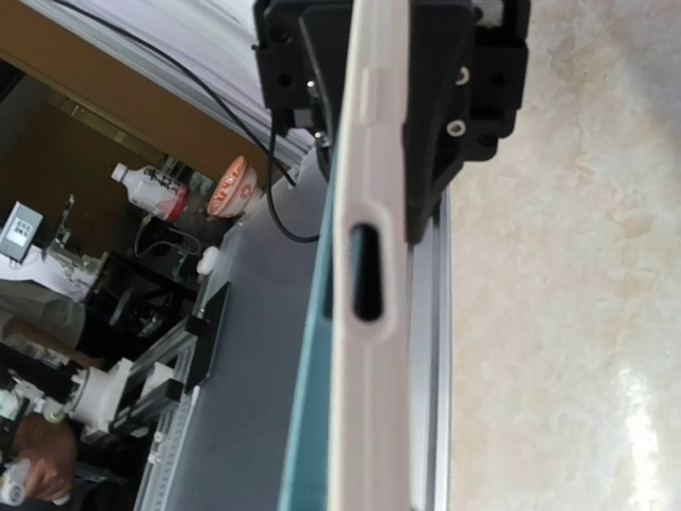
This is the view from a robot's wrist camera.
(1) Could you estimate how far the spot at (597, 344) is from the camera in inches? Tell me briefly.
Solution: 10.4 inches.
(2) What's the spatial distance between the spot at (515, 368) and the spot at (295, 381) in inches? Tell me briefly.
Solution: Looks like 10.0 inches.
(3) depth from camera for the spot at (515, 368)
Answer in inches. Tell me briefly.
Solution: Approximately 11.9 inches.
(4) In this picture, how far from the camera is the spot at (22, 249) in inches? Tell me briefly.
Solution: It's about 128.7 inches away.
